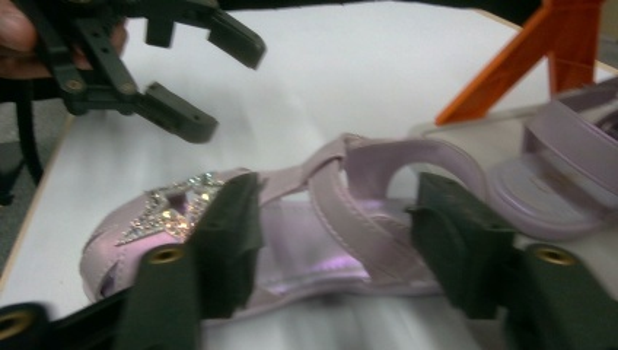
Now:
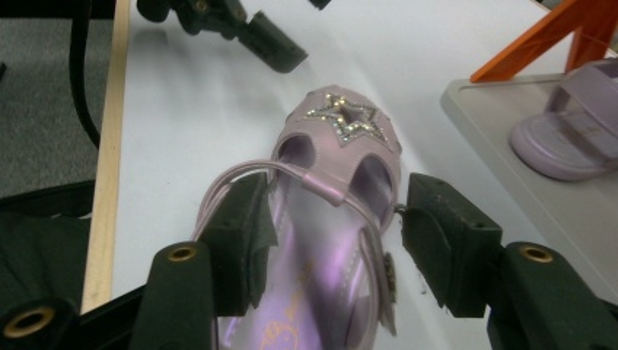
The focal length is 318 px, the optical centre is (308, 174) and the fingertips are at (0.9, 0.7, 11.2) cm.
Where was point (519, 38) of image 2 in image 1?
[482, 72]
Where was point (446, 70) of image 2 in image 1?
[412, 113]
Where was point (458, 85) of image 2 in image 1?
[420, 130]
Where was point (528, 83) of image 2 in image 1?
[506, 119]
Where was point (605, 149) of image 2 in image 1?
[599, 196]
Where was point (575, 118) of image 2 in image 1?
[555, 160]
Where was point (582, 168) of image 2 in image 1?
[571, 225]
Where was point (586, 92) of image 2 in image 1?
[554, 133]
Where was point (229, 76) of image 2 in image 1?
[158, 150]
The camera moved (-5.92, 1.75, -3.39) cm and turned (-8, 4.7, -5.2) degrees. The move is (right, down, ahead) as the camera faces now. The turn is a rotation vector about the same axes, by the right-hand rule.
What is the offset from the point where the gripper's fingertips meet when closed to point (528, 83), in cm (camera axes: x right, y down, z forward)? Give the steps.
Match in image 1: (506, 119)
Lens distortion: small
Corrected for the turn = (506, 119) rotated by (8, -4.7, 5.2) degrees = (483, 93)
Shift in x = 483 - 528 = -45 px
Pixels from centre = 483 - 308 = 175 px
Depth = (focal length × move right - pixels from centre × move ahead) / shift = (318 × (-5.92) - 175 × (-3.39)) / (-45) = (-1882.56 - (-593.25)) / (-45) = -1289.31 / (-45) = 28.7 cm
Right of the camera ≈ 20.1 cm
Down from the camera ≈ -8.3 cm
Offset = (right, down, depth) - fingertips = (20.1, -8.3, 28.7) - (0.9, 0.7, 11.2) = (19.2, -9.0, 17.5) cm
If I closed now, would that point be between the fingertips? no
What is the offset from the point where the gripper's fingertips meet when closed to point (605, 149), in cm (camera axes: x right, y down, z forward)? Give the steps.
Match in image 1: (599, 196)
Lens distortion: small
Corrected for the turn = (599, 196) rotated by (8, -4.7, 5.2) degrees = (552, 175)
Shift in x = 552 - 605 = -53 px
Pixels from centre = 552 - 308 = 244 px
Depth = (focal length × move right - pixels from centre × move ahead) / shift = (318 × (-5.92) - 244 × (-3.39)) / (-53) = (-1882.56 - (-827.16)) / (-53) = -1055.4 / (-53) = 19.9 cm
Right of the camera ≈ 18.8 cm
Down from the camera ≈ -1.6 cm
Offset = (right, down, depth) - fingertips = (18.8, -1.6, 19.9) - (0.9, 0.7, 11.2) = (17.9, -2.3, 8.7) cm
If I closed now, would that point be between the fingertips? no
